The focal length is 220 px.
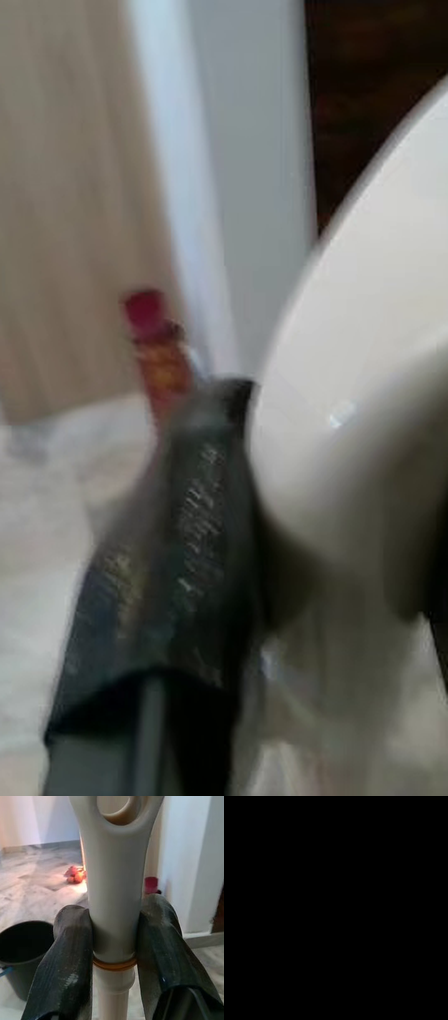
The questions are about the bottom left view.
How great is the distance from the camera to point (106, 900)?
7.9 centimetres

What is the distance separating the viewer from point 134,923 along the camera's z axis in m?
0.083

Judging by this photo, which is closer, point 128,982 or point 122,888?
point 122,888

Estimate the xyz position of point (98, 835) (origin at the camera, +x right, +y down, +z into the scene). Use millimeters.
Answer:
(-4, -21, 64)

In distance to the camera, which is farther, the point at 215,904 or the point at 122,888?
the point at 215,904

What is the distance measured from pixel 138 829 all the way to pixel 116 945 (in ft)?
0.147

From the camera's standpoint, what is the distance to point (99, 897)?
80 mm

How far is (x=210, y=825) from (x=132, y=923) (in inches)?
38.78

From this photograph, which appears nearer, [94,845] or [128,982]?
[94,845]

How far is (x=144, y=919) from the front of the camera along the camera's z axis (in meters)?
0.083

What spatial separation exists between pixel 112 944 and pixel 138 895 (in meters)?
0.022

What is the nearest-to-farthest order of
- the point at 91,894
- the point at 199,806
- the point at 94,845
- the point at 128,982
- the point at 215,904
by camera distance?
the point at 94,845 < the point at 91,894 < the point at 128,982 < the point at 199,806 < the point at 215,904

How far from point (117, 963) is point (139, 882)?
3.5 cm

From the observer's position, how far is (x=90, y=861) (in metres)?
0.072

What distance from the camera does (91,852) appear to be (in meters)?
0.068

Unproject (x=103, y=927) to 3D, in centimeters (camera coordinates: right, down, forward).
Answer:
(-0.3, 0.8, 8.6)

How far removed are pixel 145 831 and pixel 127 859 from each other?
0.011m

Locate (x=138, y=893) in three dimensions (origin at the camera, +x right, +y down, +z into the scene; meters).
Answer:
(0.010, -0.006, 0.083)

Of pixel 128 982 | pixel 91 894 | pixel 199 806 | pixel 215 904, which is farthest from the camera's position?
pixel 215 904

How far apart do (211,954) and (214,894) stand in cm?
34.4

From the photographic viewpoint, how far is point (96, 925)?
0.089 m

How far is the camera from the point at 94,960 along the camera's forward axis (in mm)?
94

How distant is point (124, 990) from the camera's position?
0.113 metres
